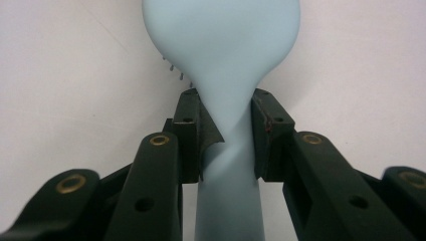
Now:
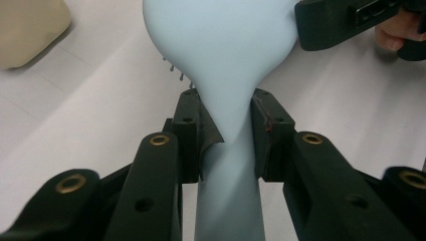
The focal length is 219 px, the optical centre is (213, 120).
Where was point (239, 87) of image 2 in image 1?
moved
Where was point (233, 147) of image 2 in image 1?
moved
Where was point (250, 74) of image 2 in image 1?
moved
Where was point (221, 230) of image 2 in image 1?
moved
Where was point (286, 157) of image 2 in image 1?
on the gripper
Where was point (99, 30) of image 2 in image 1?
out of view
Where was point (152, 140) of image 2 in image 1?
on the gripper
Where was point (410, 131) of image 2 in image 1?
out of view
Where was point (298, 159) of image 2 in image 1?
on the gripper
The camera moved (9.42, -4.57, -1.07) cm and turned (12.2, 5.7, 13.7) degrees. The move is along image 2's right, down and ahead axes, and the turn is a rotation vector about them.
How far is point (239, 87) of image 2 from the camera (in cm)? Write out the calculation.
Match in image 1: it moved, so can't triangulate
Depth ≈ 9.2 cm
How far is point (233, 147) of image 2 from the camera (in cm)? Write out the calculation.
Match in image 1: it moved, so can't triangulate
Depth ≈ 9.5 cm
